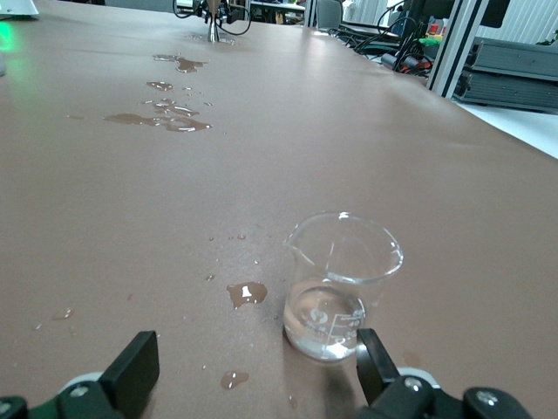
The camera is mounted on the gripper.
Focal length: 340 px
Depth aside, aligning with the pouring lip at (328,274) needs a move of 0.037 m right and 0.023 m up.
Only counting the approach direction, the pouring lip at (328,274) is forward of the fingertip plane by 0.020 m.
